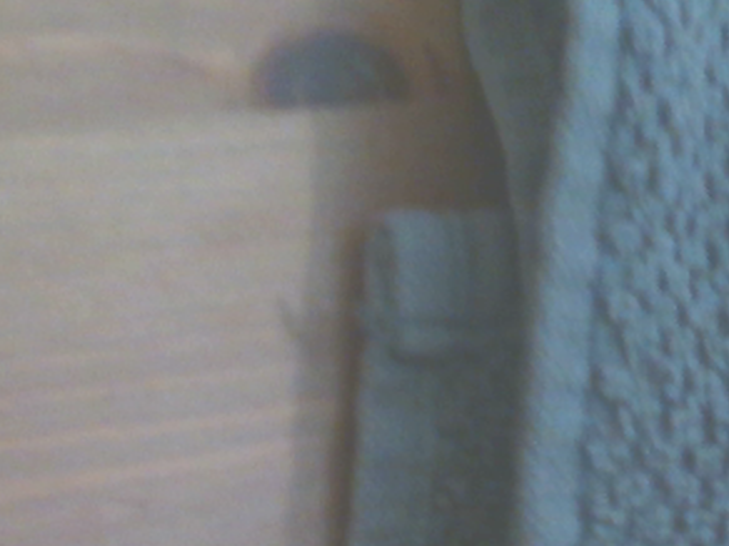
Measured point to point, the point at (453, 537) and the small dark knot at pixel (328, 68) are 5.3 centimeters apart.
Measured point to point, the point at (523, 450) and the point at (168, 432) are 3.5 centimeters apart.
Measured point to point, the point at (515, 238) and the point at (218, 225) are 3.2 centimeters apart.
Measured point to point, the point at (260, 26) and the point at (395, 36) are 1.7 centimeters apart.
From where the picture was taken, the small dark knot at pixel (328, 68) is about 16.6 centimeters away.
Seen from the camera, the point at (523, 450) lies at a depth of 14.9 centimeters.
